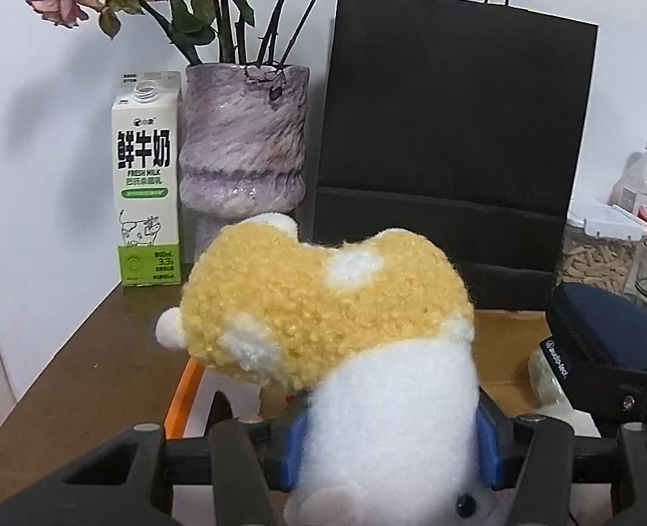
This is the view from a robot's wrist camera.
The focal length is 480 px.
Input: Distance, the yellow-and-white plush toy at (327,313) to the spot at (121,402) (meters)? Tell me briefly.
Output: Straight line: 0.275 m.
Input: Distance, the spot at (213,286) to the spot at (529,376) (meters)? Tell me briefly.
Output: Straight line: 0.319 m.
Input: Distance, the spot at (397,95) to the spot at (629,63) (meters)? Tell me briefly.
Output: Straight line: 0.327 m.
